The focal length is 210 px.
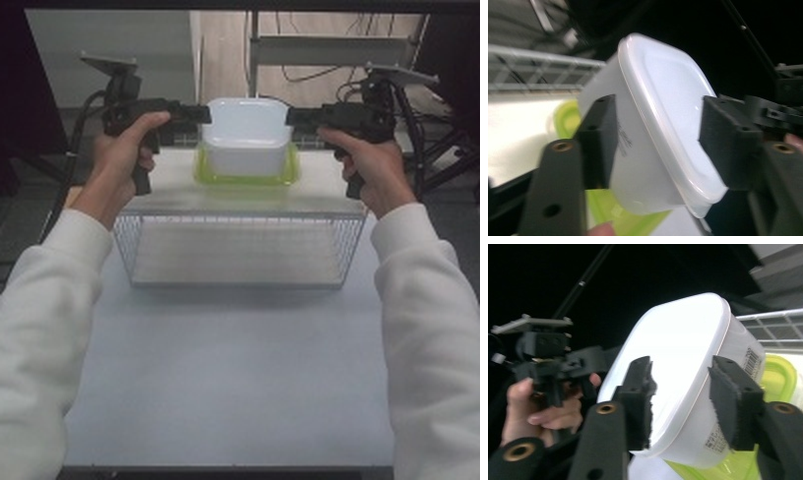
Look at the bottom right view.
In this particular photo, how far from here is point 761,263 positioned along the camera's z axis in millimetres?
1672

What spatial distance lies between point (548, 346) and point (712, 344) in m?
0.226

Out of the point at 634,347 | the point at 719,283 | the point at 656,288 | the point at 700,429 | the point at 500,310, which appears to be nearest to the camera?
the point at 700,429

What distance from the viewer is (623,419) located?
0.066m

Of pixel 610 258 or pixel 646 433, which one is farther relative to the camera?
pixel 610 258

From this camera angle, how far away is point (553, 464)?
2.46 inches

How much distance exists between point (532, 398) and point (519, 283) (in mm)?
972

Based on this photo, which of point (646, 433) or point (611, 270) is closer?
point (646, 433)

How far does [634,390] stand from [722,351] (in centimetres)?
7.4

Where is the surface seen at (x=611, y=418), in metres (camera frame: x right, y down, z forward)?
(-0.010, 0.017, 0.066)

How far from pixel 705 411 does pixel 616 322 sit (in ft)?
3.767

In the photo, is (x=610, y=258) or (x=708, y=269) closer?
(x=610, y=258)

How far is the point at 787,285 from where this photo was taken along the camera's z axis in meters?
1.363

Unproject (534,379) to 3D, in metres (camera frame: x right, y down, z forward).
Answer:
(-0.113, 0.018, 0.229)

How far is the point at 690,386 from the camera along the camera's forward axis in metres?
0.110

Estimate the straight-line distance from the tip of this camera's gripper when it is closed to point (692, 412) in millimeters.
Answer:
25

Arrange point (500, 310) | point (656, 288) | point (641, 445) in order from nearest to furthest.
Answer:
point (641, 445)
point (500, 310)
point (656, 288)

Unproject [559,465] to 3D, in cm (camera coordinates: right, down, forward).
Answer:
(-2.4, 2.9, 6.2)

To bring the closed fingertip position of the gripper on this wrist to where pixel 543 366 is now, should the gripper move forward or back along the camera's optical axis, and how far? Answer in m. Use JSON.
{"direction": "forward", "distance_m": 0.113}

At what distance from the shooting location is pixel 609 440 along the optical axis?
0.188ft

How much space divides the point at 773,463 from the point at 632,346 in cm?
17.1

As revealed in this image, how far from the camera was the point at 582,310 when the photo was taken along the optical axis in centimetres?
113.3

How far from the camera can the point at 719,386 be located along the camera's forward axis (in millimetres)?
85

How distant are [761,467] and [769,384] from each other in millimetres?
98

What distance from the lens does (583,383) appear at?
25.8 cm

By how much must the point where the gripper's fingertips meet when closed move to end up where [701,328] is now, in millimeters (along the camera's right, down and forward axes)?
(18, -29, 26)

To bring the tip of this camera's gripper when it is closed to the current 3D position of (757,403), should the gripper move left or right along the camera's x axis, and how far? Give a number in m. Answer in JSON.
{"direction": "right", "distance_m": 0.020}
